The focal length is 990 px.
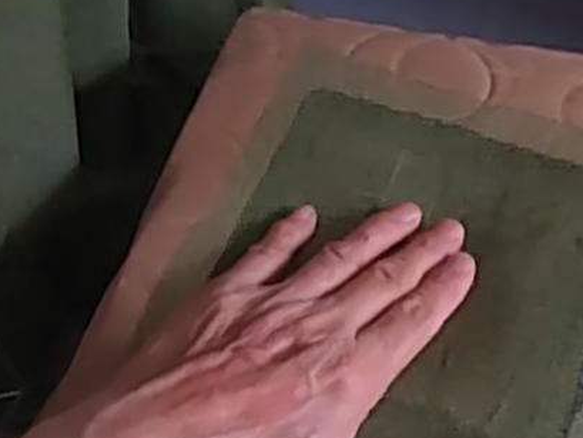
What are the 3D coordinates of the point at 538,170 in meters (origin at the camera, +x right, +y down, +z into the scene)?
(0.100, -0.019, 0.435)

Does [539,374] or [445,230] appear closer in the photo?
[539,374]

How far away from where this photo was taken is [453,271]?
398mm

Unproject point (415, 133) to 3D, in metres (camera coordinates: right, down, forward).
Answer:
(0.052, -0.036, 0.445)

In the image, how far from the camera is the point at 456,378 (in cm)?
37.5

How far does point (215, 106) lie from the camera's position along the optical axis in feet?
2.644

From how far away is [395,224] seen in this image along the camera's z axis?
0.407m

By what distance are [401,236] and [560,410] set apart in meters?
0.087

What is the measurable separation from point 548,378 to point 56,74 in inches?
19.25

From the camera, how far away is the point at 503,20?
5.165 ft

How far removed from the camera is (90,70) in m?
0.936

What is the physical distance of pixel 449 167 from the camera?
437 millimetres

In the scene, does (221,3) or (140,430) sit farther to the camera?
(221,3)

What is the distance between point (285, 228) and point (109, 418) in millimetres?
120

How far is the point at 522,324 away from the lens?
0.393m

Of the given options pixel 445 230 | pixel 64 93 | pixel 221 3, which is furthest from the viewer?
pixel 221 3

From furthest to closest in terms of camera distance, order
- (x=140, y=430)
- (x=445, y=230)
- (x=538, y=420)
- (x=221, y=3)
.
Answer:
(x=221, y=3) → (x=445, y=230) → (x=538, y=420) → (x=140, y=430)

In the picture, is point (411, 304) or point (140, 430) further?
point (411, 304)

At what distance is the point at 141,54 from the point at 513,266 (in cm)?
65.4

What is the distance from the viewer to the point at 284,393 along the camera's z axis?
33.8cm

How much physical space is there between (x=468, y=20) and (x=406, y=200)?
120.5 cm

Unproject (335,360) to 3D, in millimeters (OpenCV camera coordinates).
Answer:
(15, 49, 346)

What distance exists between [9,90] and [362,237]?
394 millimetres
